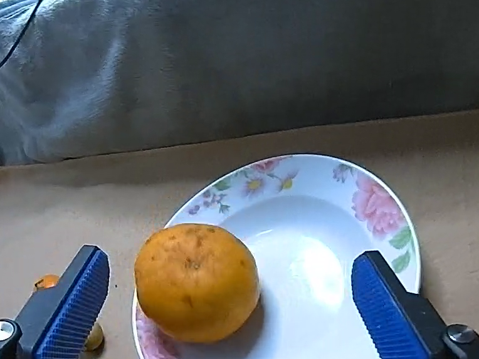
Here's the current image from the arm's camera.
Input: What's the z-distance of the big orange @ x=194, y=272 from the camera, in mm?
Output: 199 millimetres.
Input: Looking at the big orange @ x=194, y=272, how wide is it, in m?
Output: 0.07 metres.
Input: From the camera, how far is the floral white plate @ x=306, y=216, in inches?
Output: 10 inches.
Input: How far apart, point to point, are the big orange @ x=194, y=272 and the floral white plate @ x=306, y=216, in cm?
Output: 9 centimetres.
